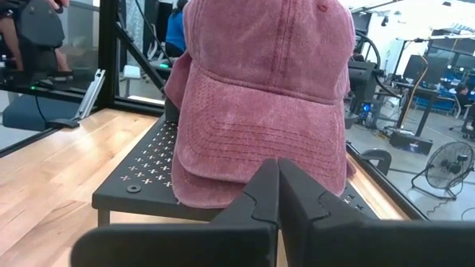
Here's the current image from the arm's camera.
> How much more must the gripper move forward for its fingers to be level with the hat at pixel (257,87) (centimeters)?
8.7 cm.
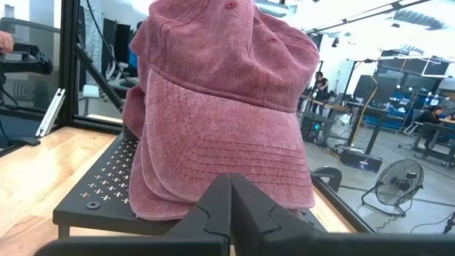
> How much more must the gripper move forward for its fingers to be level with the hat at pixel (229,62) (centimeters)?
10.3 cm.
